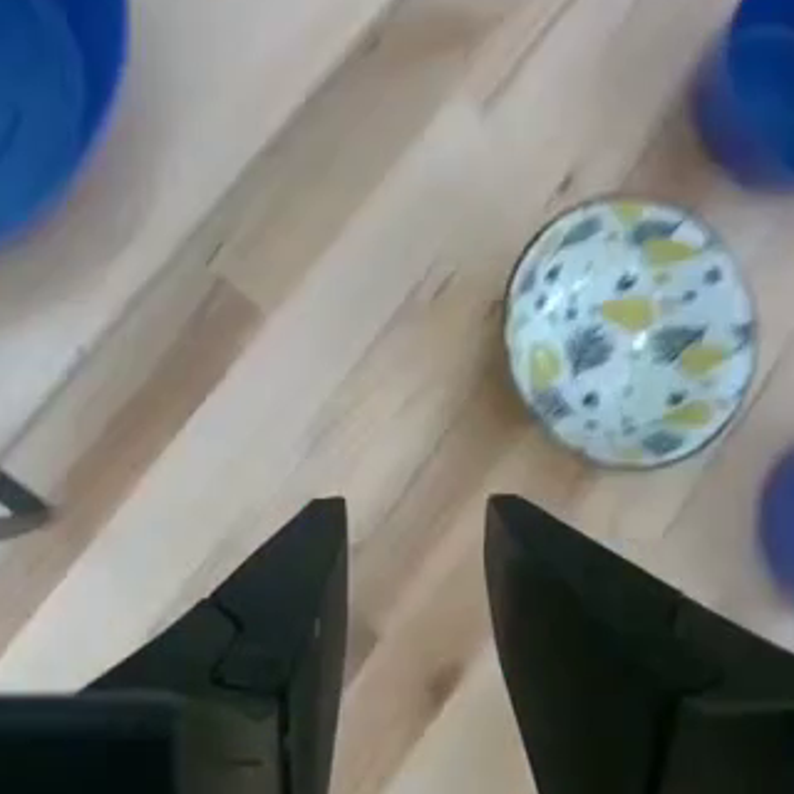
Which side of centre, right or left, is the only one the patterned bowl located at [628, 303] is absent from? left
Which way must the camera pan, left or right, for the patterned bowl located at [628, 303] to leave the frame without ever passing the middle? left
